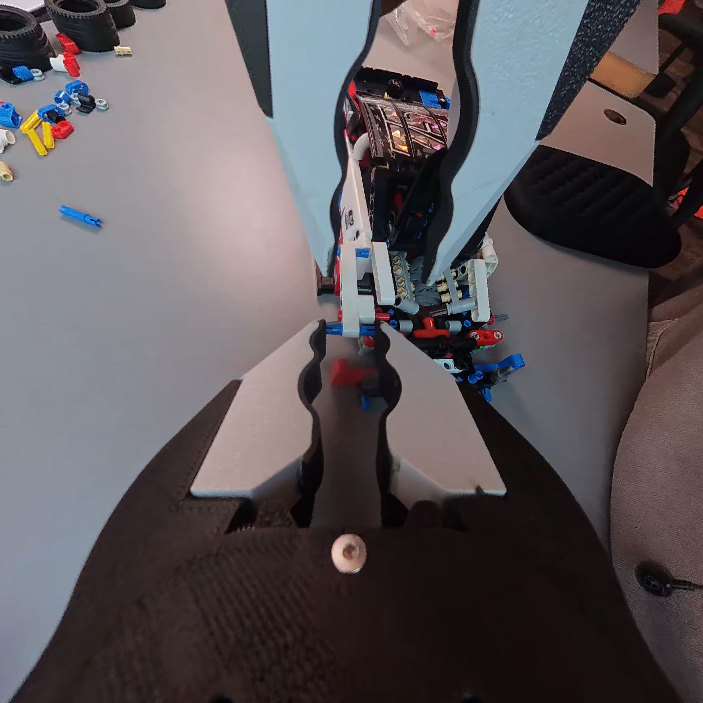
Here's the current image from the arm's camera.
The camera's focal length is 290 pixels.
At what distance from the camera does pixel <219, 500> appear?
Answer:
approx. 6.2 centimetres
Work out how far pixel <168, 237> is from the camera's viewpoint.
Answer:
approx. 19.4 centimetres
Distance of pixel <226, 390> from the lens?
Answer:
approx. 9.1 centimetres
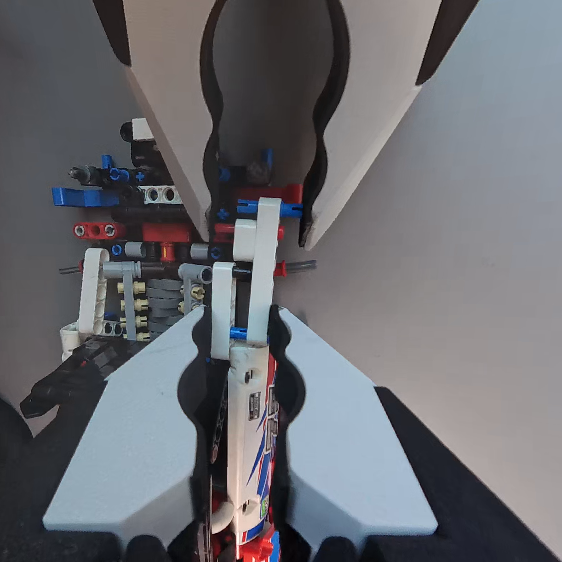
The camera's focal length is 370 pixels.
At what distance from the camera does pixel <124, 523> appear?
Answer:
approx. 5.4 centimetres
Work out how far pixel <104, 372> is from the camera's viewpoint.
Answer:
approx. 12.7 centimetres
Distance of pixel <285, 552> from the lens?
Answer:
approx. 18.6 centimetres
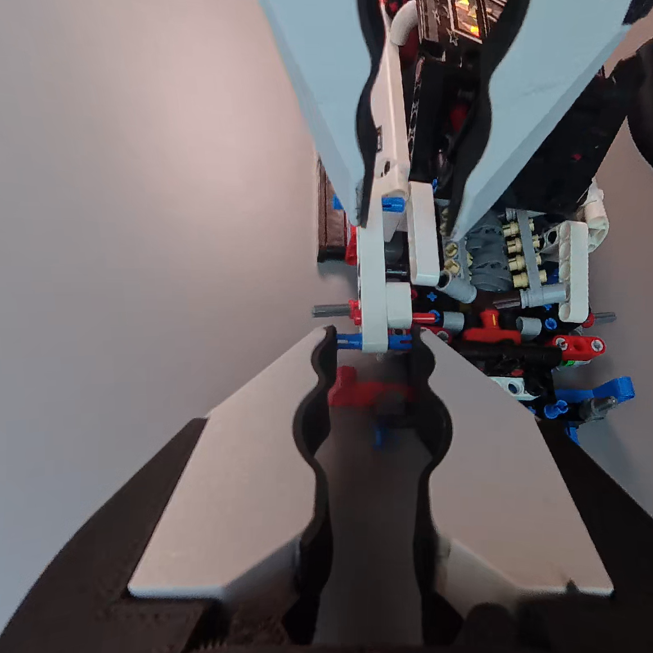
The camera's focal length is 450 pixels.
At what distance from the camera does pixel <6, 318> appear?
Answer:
approx. 17.1 centimetres
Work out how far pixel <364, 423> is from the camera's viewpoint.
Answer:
approx. 16.9 centimetres
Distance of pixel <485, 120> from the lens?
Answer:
approx. 10.8 centimetres
